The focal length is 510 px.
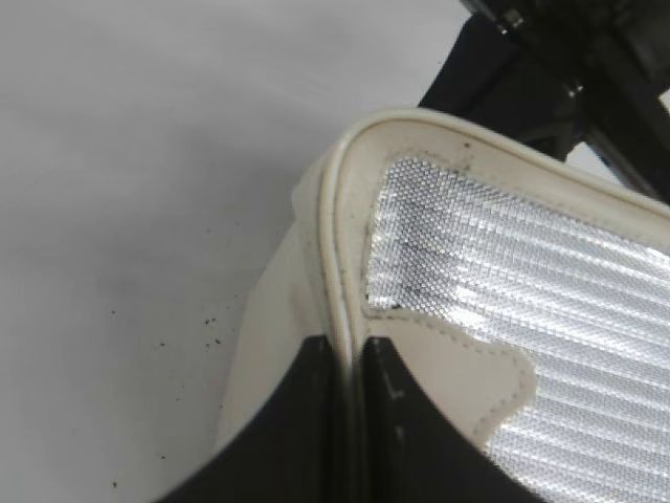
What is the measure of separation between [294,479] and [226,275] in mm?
198

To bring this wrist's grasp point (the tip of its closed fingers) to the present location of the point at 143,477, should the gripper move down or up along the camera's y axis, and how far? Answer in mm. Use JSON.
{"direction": "down", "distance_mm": 67}

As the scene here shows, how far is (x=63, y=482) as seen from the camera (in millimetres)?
211

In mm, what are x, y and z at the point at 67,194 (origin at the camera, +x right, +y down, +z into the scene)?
(-130, -20, 253)

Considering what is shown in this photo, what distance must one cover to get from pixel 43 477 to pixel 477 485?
0.688 feet

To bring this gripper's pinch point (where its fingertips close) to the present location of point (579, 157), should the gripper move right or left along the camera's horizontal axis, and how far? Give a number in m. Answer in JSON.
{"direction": "right", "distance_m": 0.163}

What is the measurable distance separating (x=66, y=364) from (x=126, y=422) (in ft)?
0.120

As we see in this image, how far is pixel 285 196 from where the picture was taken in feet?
0.920

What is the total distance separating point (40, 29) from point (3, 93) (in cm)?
4.2

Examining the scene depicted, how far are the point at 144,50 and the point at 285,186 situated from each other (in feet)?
0.357

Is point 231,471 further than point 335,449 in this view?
No

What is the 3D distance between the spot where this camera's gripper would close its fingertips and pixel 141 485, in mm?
146

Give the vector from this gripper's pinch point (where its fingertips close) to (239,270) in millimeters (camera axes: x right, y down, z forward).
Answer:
(-51, -17, 140)

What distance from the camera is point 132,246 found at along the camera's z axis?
25.2cm

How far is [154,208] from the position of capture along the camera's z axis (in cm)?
26.1

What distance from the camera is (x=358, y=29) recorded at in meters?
0.334

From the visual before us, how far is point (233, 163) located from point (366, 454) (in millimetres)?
205

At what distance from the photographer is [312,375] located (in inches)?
3.82

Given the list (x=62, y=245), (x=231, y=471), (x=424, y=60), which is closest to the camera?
(x=231, y=471)

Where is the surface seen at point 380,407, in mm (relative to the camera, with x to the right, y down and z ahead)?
(8, 29, 88)

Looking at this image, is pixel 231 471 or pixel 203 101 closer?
pixel 231 471

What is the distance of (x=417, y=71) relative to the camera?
0.335 meters

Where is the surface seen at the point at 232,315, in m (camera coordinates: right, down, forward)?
(-0.050, 0.040, 0.252)

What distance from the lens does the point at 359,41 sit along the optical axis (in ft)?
1.086

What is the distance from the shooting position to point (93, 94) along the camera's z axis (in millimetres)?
272

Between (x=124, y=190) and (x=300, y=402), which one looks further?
(x=124, y=190)

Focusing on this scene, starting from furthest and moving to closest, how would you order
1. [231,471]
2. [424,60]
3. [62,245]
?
[424,60] > [62,245] > [231,471]
